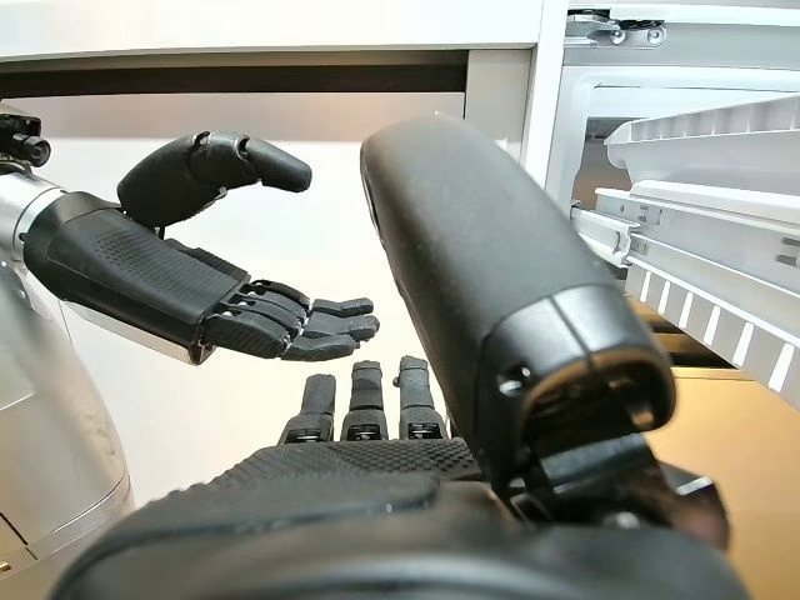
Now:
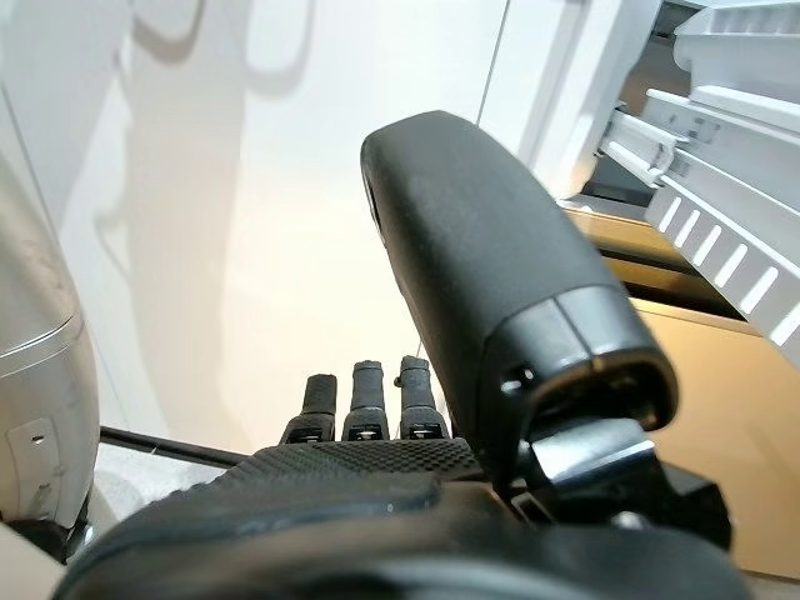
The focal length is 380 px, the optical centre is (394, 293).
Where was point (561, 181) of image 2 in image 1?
hidden
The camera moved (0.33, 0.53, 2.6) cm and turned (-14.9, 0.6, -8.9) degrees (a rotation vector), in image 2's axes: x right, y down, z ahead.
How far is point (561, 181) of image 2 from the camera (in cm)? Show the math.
Same point in image 1: hidden, so can't triangulate
Estimated depth ≈ 35.3 cm
